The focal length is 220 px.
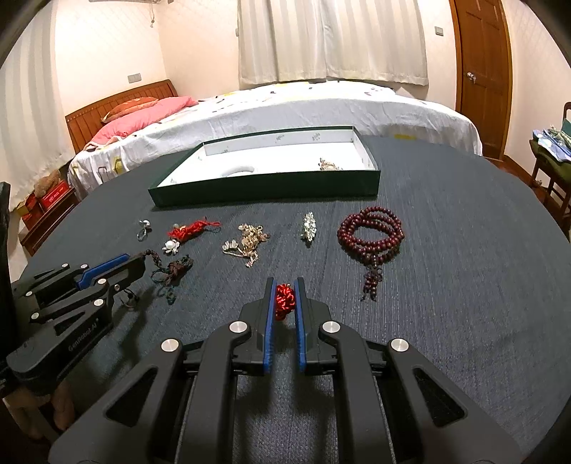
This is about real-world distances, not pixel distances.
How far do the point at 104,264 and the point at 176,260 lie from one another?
0.261 feet

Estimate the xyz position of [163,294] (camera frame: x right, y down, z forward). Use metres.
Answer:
(-0.115, 0.060, 0.178)

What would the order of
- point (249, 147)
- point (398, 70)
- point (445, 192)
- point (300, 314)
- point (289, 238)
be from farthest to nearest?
point (398, 70), point (249, 147), point (445, 192), point (289, 238), point (300, 314)

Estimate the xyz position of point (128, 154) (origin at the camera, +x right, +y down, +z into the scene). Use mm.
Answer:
(-684, -330, 735)

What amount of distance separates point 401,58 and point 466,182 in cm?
178.8

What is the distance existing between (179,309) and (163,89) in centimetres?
246.9

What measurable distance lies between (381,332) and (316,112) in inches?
22.12

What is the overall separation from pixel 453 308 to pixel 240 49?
88.11 inches

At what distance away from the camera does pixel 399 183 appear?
0.896ft

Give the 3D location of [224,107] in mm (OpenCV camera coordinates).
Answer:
(-257, -515, 794)

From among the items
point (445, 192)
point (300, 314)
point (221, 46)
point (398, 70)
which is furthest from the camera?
point (221, 46)

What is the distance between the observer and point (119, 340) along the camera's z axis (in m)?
0.138

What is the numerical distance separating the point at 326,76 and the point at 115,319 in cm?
199.7

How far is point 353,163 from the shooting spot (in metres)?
0.327

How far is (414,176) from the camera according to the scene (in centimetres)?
28.7

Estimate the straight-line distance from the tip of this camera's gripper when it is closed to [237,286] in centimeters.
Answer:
6.5

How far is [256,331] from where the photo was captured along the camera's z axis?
0.078m

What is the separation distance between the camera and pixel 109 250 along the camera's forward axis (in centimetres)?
24.4

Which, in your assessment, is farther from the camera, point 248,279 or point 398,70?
point 398,70

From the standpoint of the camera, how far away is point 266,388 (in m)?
0.111

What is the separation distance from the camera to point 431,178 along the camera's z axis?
28.1 cm

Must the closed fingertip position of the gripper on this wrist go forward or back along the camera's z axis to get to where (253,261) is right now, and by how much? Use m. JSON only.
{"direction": "forward", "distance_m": 0.068}

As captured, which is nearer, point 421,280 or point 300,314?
point 300,314

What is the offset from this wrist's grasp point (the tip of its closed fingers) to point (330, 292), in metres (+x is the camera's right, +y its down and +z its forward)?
(0.034, 0.012, 0.033)

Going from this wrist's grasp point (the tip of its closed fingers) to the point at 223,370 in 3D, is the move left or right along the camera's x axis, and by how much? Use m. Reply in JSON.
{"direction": "left", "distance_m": 0.020}

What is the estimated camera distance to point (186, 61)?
1.600 meters

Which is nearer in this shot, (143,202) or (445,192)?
(445,192)
